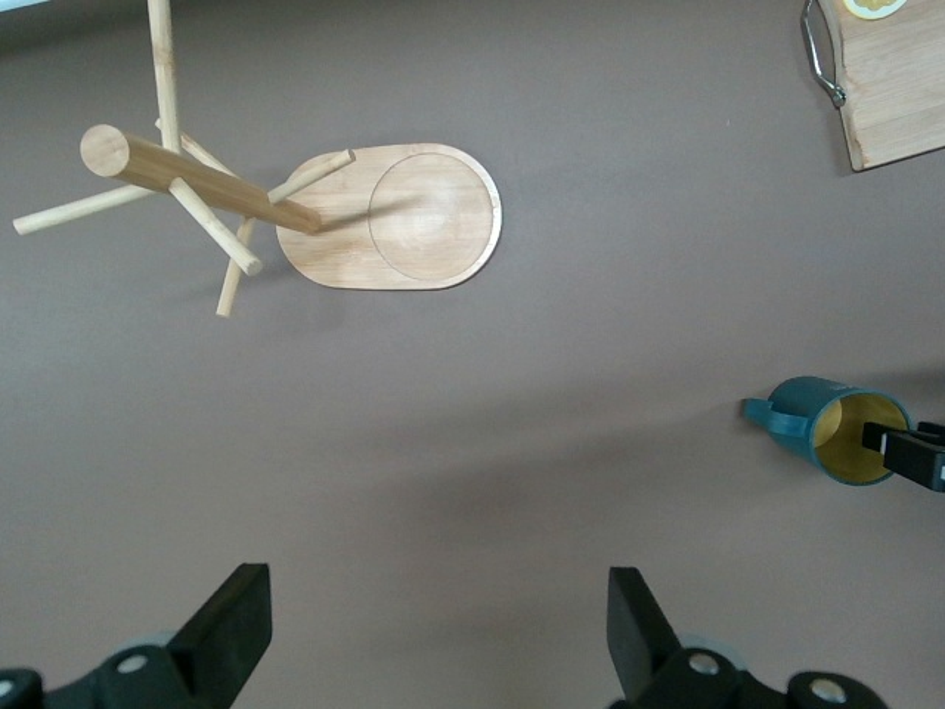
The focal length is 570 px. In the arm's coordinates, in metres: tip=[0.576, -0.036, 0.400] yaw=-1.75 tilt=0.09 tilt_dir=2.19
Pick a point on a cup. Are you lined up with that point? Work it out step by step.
Cup: at (815, 414)
Where the gripper would land: (491, 362)
Gap right in the picture: about 0.265 m
Gap up in the picture: about -0.031 m
Picture right, in the arm's axes = (cos(yaw), sin(yaw)) = (cos(-1.75), sin(-1.75)) = (-0.178, -0.984)
Picture up, in the arm's axes = (-sin(yaw), cos(yaw)) = (0.984, -0.178)
Move = gap right * picture right + gap up * picture up = 0.265 * (-0.178, -0.984) + (-0.031) * (0.984, -0.178) = (-0.078, -0.255) m
New position = tip + move = (0.576, -0.036) + (-0.078, -0.255) = (0.498, -0.291) m
Distance to move = sqrt((-0.078)^2 + (-0.255)^2) = 0.267 m
Lined up (within 0.02 m)? 0.267 >= 0.02, so no
